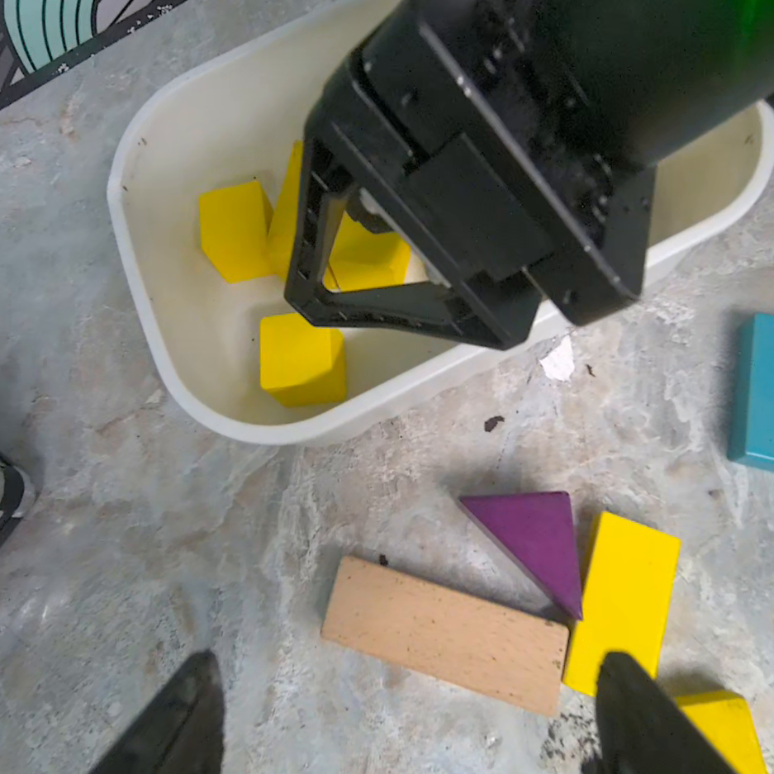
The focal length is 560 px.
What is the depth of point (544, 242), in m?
0.104
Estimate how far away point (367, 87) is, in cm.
10.1
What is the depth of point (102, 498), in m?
0.253
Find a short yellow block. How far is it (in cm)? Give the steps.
Pixel: (298, 349)
Endpoints: (260, 360), (345, 358)
Size in pixels = √((345 - 260)² + (360 - 358)²) = 85 px
True size ≈ 3.5 cm
Distance = focal length · true size / size in pixels = 560 · 3.5 / 85 = 23.1 cm
